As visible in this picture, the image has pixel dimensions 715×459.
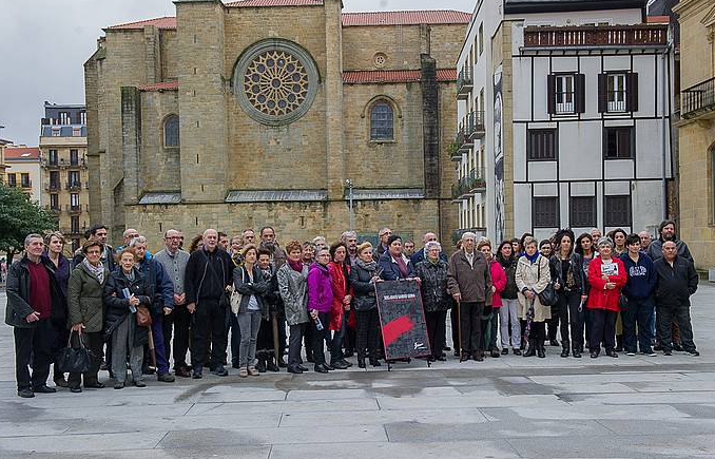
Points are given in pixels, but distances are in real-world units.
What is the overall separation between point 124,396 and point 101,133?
41329mm

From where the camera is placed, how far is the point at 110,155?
4789cm

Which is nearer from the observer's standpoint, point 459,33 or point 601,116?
point 601,116

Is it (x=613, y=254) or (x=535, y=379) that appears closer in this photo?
(x=535, y=379)

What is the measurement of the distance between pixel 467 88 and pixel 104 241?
2925 cm

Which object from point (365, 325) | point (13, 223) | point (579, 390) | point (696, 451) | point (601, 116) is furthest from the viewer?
point (13, 223)

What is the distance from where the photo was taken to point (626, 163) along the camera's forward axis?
1179 inches

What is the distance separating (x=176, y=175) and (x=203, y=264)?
3680 centimetres

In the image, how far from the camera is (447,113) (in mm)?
45382

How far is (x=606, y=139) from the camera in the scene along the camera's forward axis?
29981 millimetres

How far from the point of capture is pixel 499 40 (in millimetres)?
30382

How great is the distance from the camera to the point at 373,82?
1801 inches

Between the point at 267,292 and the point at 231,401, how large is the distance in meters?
2.19

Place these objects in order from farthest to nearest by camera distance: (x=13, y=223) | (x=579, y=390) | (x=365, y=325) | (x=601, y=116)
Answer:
(x=13, y=223) > (x=601, y=116) > (x=365, y=325) > (x=579, y=390)

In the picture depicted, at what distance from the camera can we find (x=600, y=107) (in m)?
29.8

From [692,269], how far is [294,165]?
35.1 metres

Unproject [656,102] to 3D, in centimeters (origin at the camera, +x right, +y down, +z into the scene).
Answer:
(1088, -461, 2980)

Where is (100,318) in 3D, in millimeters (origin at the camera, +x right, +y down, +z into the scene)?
(-3100, 1069, 9871)

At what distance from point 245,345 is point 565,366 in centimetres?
425

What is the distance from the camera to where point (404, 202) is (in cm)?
4413

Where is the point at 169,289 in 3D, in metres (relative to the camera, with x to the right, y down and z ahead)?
(-2.39, 0.76, 10.40)

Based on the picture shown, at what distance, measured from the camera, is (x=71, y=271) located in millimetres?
10089

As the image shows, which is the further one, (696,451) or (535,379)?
(535,379)
